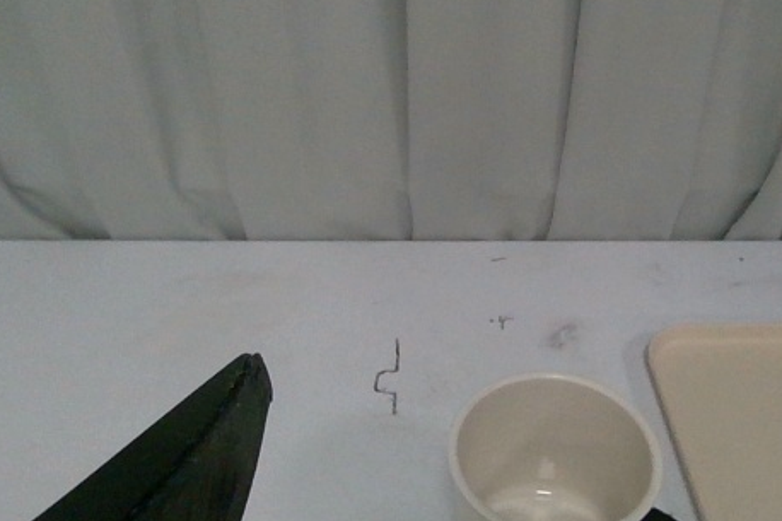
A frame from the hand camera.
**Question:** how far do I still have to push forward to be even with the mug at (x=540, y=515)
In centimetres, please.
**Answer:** 16.1

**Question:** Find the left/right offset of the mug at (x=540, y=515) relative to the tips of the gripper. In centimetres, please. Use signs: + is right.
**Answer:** 2.9

